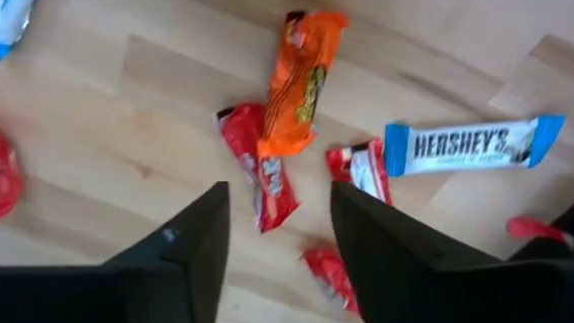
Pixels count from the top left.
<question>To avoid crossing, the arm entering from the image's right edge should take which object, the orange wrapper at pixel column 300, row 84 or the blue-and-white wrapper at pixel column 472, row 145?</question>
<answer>the blue-and-white wrapper</answer>
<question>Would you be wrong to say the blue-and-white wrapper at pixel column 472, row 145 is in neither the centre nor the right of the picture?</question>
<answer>yes</answer>
